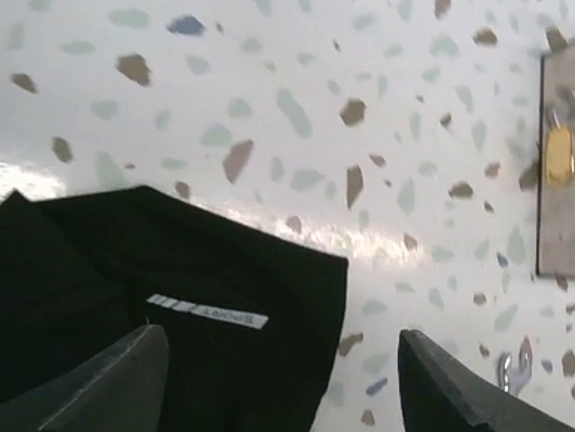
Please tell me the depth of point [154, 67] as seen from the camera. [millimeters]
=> 326 mm
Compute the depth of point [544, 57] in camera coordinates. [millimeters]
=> 411 mm
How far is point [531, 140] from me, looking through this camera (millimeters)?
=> 405 mm
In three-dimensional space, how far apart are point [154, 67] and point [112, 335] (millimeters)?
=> 146 mm
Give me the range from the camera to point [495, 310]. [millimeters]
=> 388 mm
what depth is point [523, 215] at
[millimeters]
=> 399 mm
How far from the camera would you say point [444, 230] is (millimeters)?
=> 378 mm
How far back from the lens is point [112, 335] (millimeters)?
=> 283 mm
